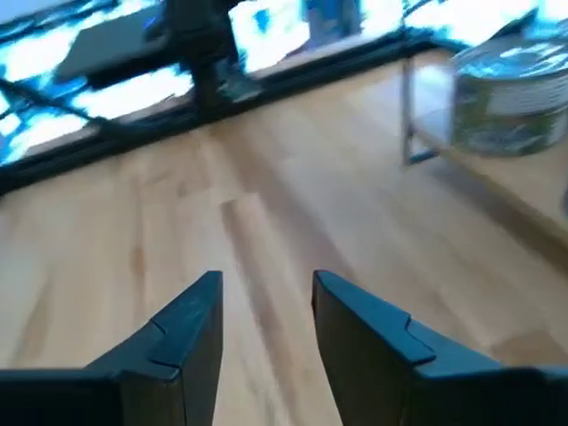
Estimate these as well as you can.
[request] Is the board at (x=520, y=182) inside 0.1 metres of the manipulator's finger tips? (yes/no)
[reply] no
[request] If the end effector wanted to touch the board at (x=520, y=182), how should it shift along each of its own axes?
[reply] 0.198 metres to the right, 0.021 metres down, 0.185 metres forward
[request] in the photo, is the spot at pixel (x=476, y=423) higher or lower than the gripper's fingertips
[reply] lower
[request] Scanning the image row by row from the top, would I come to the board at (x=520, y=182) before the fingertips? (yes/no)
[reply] yes
